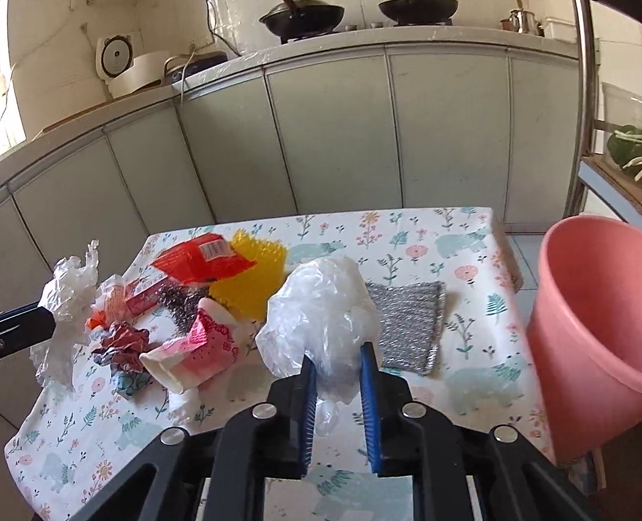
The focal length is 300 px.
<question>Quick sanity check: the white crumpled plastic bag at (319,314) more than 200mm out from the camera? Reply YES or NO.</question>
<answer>NO.</answer>
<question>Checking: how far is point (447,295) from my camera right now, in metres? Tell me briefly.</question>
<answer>From the lens, point (447,295) is about 0.253m away.</answer>
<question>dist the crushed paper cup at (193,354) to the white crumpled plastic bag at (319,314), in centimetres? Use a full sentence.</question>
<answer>The white crumpled plastic bag at (319,314) lies at a distance from the crushed paper cup at (193,354) of about 13.9cm.</answer>
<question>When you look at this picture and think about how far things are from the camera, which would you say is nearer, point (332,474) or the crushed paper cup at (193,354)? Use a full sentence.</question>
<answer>The nearer to the camera, of point (332,474) and the crushed paper cup at (193,354), is point (332,474).</answer>
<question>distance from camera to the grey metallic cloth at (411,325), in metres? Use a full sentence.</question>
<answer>The z-distance from the camera to the grey metallic cloth at (411,325) is 0.227m.</answer>
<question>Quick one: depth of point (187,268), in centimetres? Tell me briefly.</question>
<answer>Point (187,268) lies at roughly 21.9cm from the camera.</answer>
